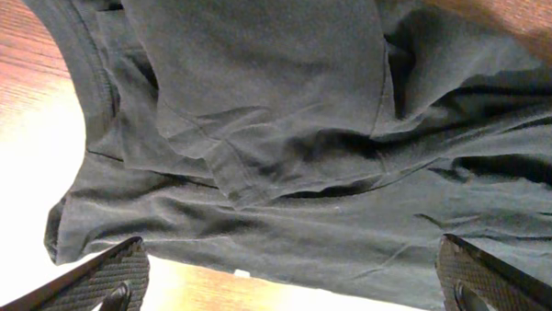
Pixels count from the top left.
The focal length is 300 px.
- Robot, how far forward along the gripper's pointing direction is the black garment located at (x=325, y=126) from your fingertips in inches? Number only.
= 3.3
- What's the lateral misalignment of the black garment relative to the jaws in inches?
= right: 0.7
